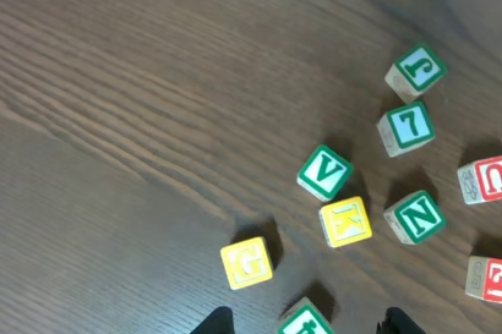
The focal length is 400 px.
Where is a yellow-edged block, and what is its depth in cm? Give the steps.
Location: (245, 256)
Endpoints: (241, 242), (253, 284)
Size in pixels = √((253 − 241)² + (284 − 242)²) = 44 px
Physical size ≈ 3.0 cm
Depth = focal length × physical size ÷ size in pixels = 400 × 3.0 ÷ 44 = 27.3 cm
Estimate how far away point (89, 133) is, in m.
0.313
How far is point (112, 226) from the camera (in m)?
0.306
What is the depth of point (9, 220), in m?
0.304
